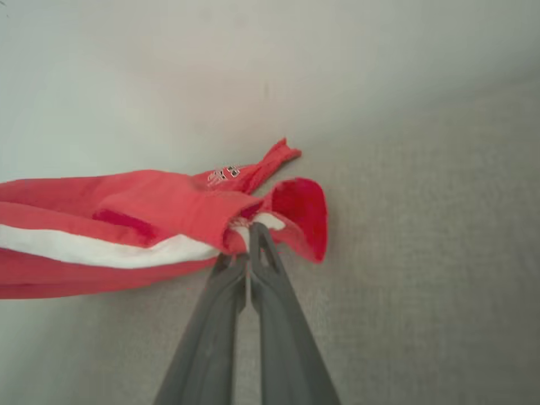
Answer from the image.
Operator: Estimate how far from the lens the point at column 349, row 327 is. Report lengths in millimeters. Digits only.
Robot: 153
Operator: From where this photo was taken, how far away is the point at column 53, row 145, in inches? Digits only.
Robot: 16.9
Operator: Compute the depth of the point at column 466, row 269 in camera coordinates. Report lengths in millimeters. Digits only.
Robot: 142
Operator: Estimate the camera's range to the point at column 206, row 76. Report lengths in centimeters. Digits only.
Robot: 30.9
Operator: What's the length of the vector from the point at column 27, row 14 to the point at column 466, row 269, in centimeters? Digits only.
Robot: 44.8
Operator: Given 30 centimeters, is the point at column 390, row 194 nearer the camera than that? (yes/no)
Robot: yes
